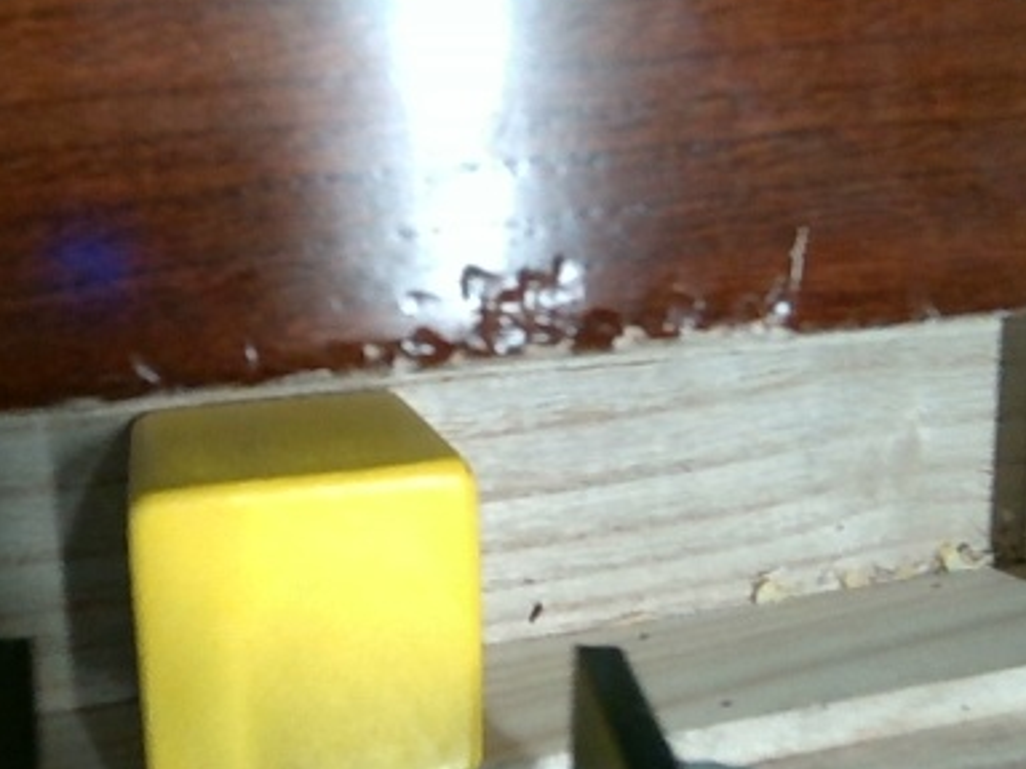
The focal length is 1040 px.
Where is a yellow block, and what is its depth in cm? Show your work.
Location: (305, 540)
Edges: (138, 617), (479, 590)
Size in the image = sqrt((479 - 138)^2 + (617 - 590)^2) = 342 px
Actual size ≈ 4.9 cm
Depth = focal length * actual size / size in the image = 1040 * 4.9 / 342 = 14.9 cm
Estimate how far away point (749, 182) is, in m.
0.113
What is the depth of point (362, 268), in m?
0.105
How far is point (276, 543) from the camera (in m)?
0.146
